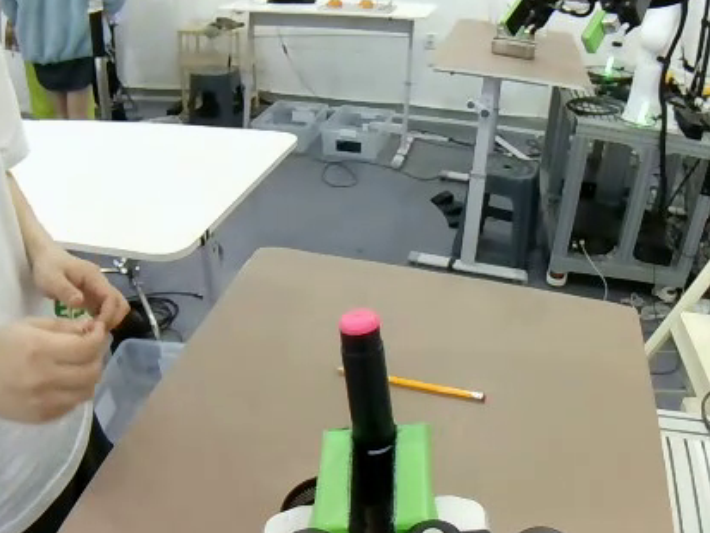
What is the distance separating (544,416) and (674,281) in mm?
2140

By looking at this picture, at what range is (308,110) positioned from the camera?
13.532 ft

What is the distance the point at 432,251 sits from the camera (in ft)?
9.343

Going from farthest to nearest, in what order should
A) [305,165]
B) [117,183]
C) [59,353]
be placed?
[305,165]
[117,183]
[59,353]

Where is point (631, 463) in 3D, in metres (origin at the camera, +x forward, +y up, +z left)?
(0.629, -0.218, -0.310)

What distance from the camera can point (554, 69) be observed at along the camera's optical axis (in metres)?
2.339

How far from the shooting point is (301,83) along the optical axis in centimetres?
444.4

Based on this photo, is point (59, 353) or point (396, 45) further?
point (396, 45)

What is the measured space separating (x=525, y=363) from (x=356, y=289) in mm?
266

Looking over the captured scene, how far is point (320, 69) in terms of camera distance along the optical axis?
4.358 meters

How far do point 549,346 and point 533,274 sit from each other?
1913 mm

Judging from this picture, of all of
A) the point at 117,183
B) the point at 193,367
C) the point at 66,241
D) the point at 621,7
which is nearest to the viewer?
the point at 621,7

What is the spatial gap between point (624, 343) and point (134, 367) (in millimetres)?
1593

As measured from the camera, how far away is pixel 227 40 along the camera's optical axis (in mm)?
4222

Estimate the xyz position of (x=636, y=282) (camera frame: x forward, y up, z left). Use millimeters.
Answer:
(2617, -64, -1266)

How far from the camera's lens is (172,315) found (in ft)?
7.710

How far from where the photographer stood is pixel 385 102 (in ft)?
14.516

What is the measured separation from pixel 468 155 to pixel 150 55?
254.4 cm

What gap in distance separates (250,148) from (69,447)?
2.729ft

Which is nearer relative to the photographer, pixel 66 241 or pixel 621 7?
pixel 621 7

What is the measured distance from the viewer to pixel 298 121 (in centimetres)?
396.3

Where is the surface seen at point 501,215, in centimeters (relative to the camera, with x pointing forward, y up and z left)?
(286.4, 24.1, -68.2)
